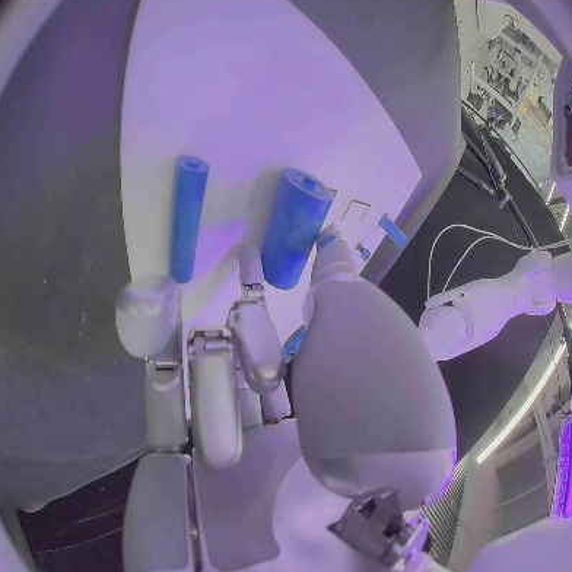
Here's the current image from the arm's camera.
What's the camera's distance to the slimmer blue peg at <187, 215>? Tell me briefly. 7 cm, roughly.
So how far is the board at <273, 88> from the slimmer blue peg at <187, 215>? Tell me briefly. Roughly 6 cm in a straight line.
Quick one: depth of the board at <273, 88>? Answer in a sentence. The camera is 7 cm from the board at <273, 88>.
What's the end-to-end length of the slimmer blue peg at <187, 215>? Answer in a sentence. That's around 5 cm.
